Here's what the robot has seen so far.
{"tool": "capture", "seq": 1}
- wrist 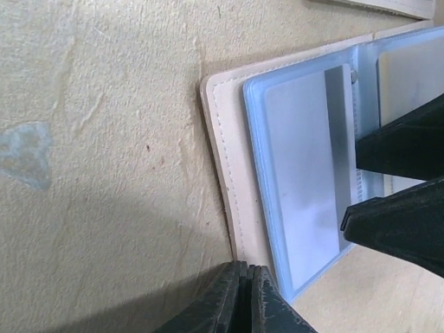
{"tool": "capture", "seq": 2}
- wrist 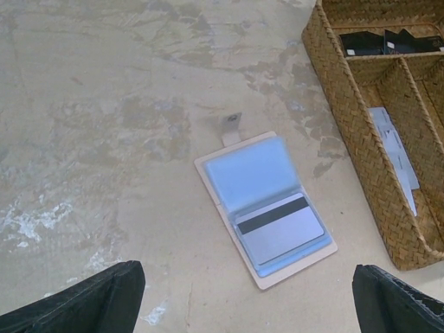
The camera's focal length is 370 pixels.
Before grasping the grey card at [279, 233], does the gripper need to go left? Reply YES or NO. NO.
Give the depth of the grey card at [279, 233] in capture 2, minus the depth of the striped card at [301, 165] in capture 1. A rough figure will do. 25 cm.
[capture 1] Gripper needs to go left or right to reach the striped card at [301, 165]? Right.
